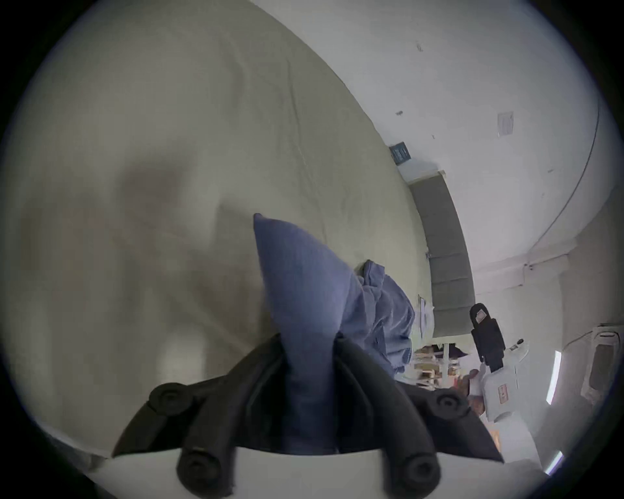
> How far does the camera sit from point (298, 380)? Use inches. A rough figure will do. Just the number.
3
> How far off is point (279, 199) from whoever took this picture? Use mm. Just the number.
168
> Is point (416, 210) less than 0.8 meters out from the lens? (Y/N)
N
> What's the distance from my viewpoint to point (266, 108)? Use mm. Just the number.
171
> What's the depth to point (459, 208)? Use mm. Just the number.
1571
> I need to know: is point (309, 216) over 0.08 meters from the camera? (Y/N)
Y
